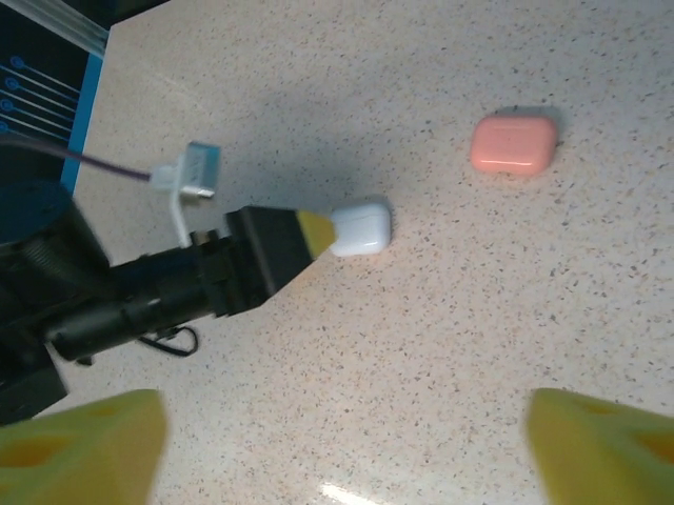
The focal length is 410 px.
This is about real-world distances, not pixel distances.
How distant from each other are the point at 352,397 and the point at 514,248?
180 millimetres

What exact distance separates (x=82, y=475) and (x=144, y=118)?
25.00 inches

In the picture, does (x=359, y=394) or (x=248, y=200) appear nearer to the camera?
(x=359, y=394)

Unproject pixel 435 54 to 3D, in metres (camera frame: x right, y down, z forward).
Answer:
(0.088, -0.184, 0.371)

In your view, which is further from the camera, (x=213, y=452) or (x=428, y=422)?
(x=213, y=452)

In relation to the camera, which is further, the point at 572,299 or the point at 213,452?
the point at 213,452

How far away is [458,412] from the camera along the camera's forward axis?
0.307 metres

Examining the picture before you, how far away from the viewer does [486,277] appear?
12.37 inches

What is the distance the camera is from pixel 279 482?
37.5cm

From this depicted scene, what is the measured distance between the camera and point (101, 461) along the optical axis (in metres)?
0.070

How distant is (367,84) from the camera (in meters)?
0.404

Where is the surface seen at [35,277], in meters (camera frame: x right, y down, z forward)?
(-0.172, 0.012, 0.231)

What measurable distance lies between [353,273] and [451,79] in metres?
0.191

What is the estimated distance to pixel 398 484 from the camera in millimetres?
319

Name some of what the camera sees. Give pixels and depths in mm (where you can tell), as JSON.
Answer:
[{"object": "pink charging case", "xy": [513, 144], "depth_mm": 300}, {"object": "purple cable", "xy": [95, 160]}]

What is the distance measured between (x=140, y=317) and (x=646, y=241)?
1.115 feet

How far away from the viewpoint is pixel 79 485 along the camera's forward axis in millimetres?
64

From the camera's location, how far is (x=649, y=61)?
0.929 feet
